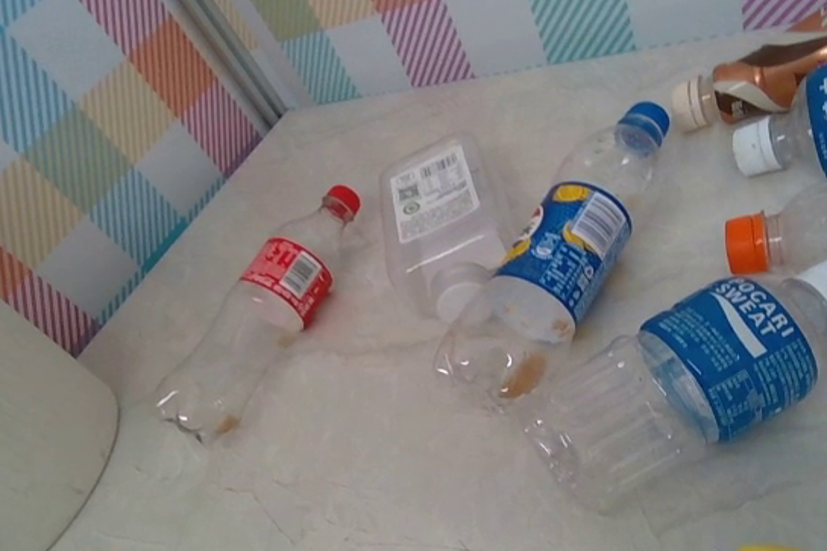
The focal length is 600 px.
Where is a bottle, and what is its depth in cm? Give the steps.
Pixel: (276, 296)
Edge pixels: (181, 429), (355, 193)
Size in the image = sqrt((355 - 181)^2 + (429 - 193)^2) = 293 px
True size: about 23.9 cm
Depth = focal length * true size / size in the image = 600 * 23.9 / 293 = 48.9 cm
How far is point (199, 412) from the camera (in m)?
0.437
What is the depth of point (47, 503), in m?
0.451
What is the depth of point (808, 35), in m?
0.347
